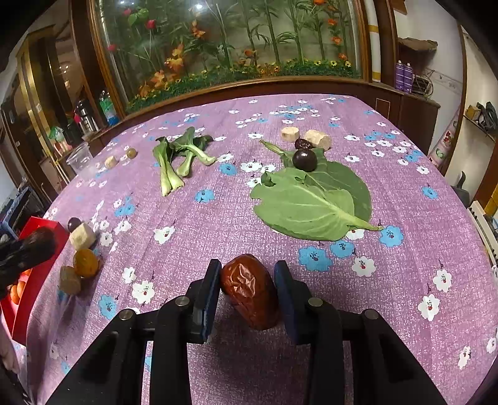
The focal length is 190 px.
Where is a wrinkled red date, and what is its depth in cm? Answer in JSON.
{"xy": [251, 291], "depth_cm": 9.9}
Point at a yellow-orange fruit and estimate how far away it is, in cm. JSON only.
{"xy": [86, 262], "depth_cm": 14.8}
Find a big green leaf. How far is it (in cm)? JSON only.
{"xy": [311, 199], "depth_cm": 16.8}
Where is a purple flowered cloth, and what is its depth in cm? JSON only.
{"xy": [218, 218], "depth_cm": 18.7}
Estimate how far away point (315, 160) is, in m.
0.203
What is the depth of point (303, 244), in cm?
15.2
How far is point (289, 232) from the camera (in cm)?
16.0
